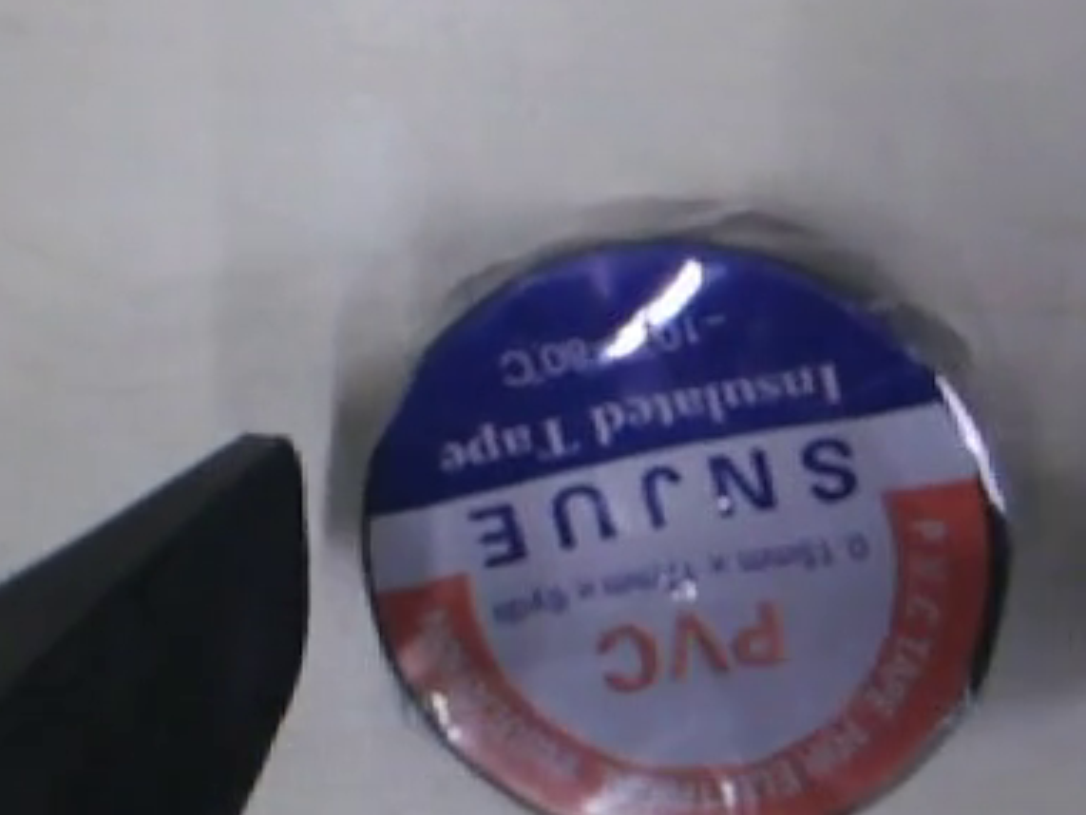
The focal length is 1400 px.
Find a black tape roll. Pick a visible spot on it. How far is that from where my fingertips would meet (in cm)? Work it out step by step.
Where the fingertips would meet: pixel (719, 606), depth ≈ 12.0 cm
Black tape roll: pixel (682, 557), depth ≈ 11.2 cm
Ahead = object depth − fingertip depth = 11.2 − 12.0 = -0.8 cm
Right of the fingertips ≈ -0.3 cm
Down from the fingertips ≈ -0.6 cm
Distance = √(ahead² + right² + down²) = √((-0.8)² + (-0.3)² + (-0.6)²) = 1.0 cm
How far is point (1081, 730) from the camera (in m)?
0.127
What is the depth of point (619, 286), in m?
0.108
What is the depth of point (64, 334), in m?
0.133
